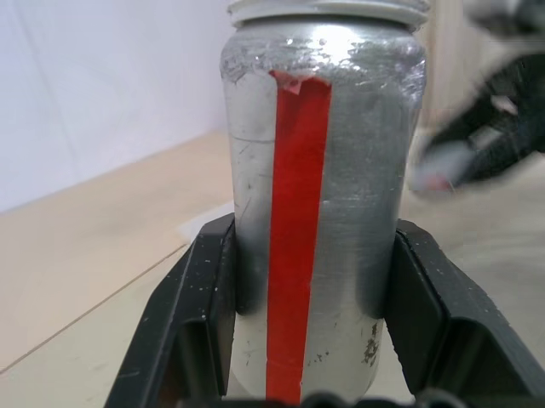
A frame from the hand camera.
**How far is point (336, 211) from where the picture was taken? Measure in mm.**
67 millimetres

**Tell me the distance from the camera to point (234, 266). Measure in mm.**
84 millimetres

**How much distance separates the camera from point (309, 328)? Measure in mm.**
79 millimetres

**Depth reading at point (268, 72)? Measure in mm.**
62 millimetres

**Depth of point (253, 291) from the viewer? Measure in mm.**
81 millimetres

**Is the camera more than 100 millimetres away from point (397, 342)?**
no

